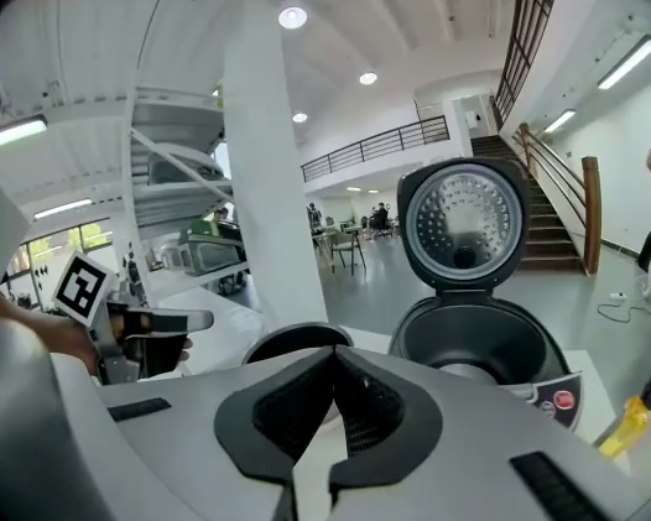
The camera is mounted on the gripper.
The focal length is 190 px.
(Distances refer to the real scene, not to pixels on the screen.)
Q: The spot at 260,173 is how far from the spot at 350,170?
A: About 5.87 meters.
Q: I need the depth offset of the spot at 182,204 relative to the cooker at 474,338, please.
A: 0.62 meters behind.
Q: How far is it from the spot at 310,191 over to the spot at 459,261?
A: That's roughly 7.06 meters.
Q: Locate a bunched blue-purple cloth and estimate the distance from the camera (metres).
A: I don't see any bunched blue-purple cloth in this image.
